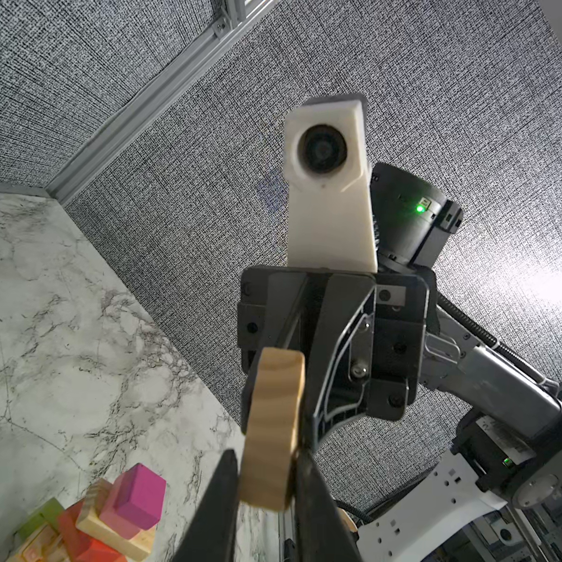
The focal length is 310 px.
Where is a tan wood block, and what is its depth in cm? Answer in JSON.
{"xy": [271, 432], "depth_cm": 8.7}
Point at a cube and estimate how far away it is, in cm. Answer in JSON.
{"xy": [137, 504], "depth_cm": 21.8}
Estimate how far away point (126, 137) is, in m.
0.630
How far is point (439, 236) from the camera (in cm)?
23.1
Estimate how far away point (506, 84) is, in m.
0.606
